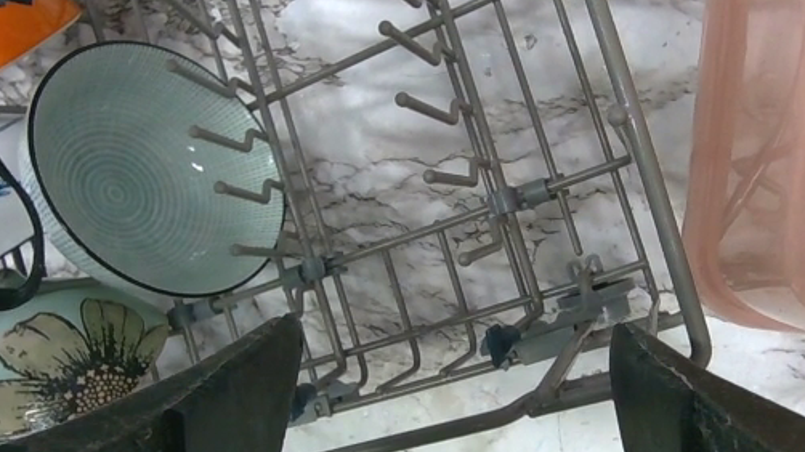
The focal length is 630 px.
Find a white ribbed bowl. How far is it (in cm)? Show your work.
Position in the image: (116, 175)
Opposite edges: (26, 134), (282, 211)
Apparent span = √((282 - 26)² + (211 - 134)²) = 267 px
Real span ≈ 11.1 cm
Distance = focal length × real span / apparent span = 630 × 11.1 / 267 = 26.2 cm
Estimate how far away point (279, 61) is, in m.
0.35
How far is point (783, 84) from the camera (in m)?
0.14
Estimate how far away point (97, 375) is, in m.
0.27
